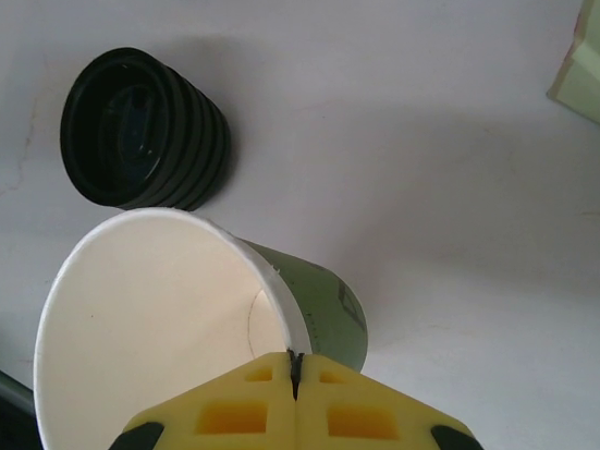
Depth of point (375, 110) from the viewer?
a. 152mm
b. 254mm
b
I'd like the distance from the camera to point (229, 183).
a. 285mm
b. 539mm
a
How far do you reckon point (100, 201) is from the lids at (141, 128)?
a. 54mm
b. 29mm
c. 99mm
d. 16mm
a
Compare the depth of point (310, 62) and point (433, 252); which is closer to the camera?
a. point (310, 62)
b. point (433, 252)
b
Determine whether point (95, 221) is positioned farther from the camera than point (100, 201).
a. Yes
b. No
a
How far does the lids at (141, 128) lie from the point of view of this shot?
a. 263mm
b. 143mm
c. 485mm
d. 78mm
a
does point (138, 102) sit further than 600mm away from the lens
a. No
b. Yes
a
